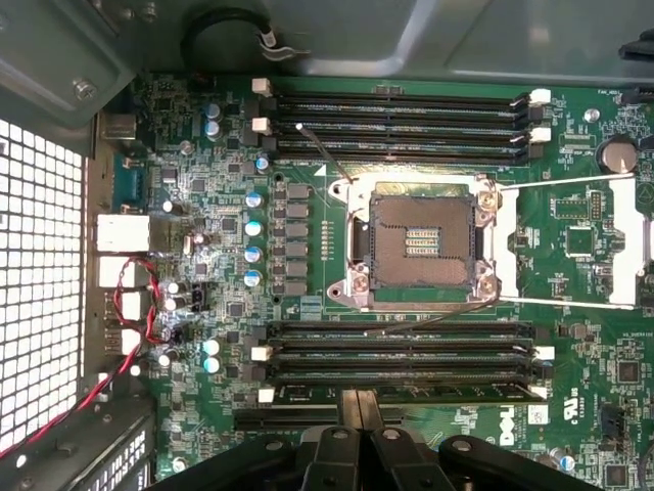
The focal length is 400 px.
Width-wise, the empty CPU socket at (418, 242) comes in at six centimetres.
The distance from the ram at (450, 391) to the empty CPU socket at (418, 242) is eight centimetres.
